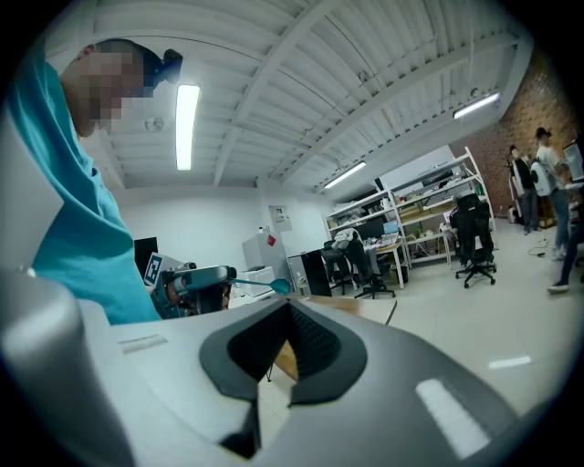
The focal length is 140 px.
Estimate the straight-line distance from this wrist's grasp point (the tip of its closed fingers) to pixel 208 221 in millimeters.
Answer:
3130

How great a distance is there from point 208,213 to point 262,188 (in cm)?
149.8

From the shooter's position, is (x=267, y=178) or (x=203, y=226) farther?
(x=267, y=178)

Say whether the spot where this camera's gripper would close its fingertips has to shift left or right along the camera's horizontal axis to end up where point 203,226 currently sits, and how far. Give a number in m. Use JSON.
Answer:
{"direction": "left", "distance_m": 1.791}

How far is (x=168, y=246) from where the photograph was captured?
2.17 meters

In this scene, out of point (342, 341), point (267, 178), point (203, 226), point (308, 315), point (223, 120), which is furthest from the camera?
point (267, 178)

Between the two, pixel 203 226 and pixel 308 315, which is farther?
pixel 203 226

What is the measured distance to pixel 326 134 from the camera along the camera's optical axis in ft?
8.75

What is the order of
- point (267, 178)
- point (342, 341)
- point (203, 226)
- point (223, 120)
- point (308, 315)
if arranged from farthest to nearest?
point (267, 178), point (203, 226), point (223, 120), point (308, 315), point (342, 341)

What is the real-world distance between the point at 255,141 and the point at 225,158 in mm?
687

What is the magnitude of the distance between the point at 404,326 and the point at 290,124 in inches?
138.89

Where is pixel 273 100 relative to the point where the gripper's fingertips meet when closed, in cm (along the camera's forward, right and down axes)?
(170.5, -26.7, -217.8)

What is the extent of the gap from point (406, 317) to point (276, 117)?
356.3 centimetres

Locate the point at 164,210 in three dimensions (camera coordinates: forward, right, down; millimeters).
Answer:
(2284, -2597, -372)

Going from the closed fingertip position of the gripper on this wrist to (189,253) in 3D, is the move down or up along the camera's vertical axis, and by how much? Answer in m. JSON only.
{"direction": "down", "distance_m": 0.438}

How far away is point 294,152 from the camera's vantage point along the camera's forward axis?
307.3 cm

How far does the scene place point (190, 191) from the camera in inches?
104.74

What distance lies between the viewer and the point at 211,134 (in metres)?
2.05

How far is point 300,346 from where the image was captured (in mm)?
85

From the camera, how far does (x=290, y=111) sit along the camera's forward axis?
2.07 meters

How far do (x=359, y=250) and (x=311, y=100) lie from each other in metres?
2.61

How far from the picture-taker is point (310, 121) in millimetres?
2338

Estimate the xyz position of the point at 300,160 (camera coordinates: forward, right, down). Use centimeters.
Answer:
(328.9, 27.6, -172.7)

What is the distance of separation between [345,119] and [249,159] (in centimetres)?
225.3

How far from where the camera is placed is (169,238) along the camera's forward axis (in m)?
2.22

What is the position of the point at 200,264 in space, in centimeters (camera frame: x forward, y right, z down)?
(239.1, -175.2, 70.5)

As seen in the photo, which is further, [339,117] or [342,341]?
[339,117]
